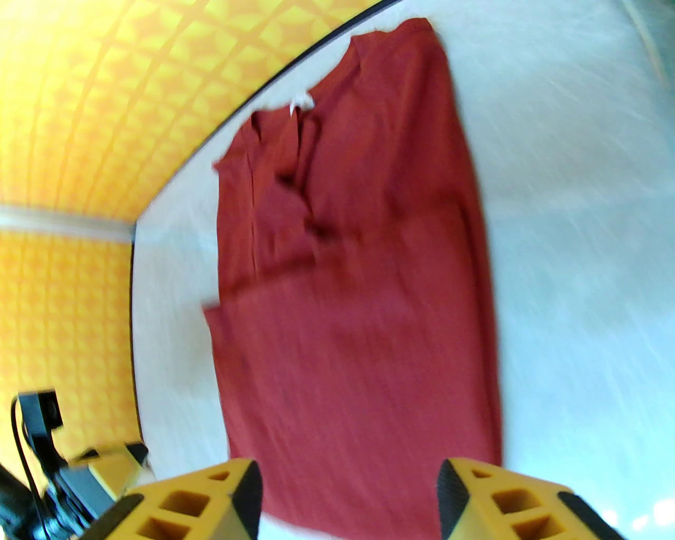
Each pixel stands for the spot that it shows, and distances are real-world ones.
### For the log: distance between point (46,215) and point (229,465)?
79 cm.

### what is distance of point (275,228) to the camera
29 cm.

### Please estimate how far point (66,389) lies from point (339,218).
69 cm.

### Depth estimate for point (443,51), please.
21 cm.

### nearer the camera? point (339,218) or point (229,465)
Point (229,465).

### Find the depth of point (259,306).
30 cm.

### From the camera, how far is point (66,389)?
54 cm.

